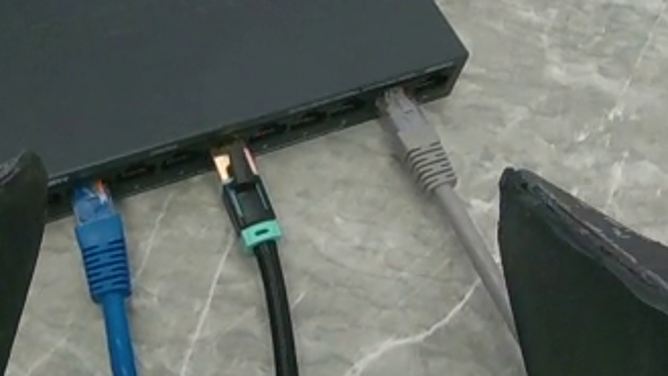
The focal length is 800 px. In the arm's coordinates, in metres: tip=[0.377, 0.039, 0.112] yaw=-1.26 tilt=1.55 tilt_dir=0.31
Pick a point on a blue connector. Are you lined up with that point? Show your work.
Blue connector: at (96, 224)
Going straight down, the gripper lands at: (229, 362)
Error right in the image ≈ -0.042 m
Error up in the image ≈ 0.030 m
Image right, in the arm's axes = (cos(yaw), sin(yaw)) = (cos(-1.26), sin(-1.26)) = (0.306, -0.952)
Image up, in the arm's axes = (-sin(yaw), cos(yaw)) = (0.952, 0.306)
Move = error right · image right + error up · image up = -0.042 · (0.306, -0.952) + 0.030 · (0.952, 0.306) = (0.016, 0.049) m
Goal = tip + move = (0.377, 0.039) + (0.016, 0.049) = (0.393, 0.088) m
Distance to move = √(0.016² + 0.049²) = 0.052 m
Lined up (within 0.02 m)? 0.052 ≥ 0.02, so no
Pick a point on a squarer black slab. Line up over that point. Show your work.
Squarer black slab: at (128, 41)
Going straight down, the gripper lands at: (229, 362)
Error right in the image ≈ -0.041 m
Error up in the image ≈ 0.092 m
Image right, in the arm's axes = (cos(yaw), sin(yaw)) = (cos(-1.26), sin(-1.26)) = (0.306, -0.952)
Image up, in the arm's axes = (-sin(yaw), cos(yaw)) = (0.952, 0.306)
Move = error right · image right + error up · image up = -0.041 · (0.306, -0.952) + 0.092 · (0.952, 0.306) = (0.075, 0.067) m
Goal = tip + move = (0.377, 0.039) + (0.075, 0.067) = (0.452, 0.106) m
Distance to move = √(0.075² + 0.067²) = 0.101 m
Lined up before moving (within 0.02 m)? 0.101 ≥ 0.02, so no
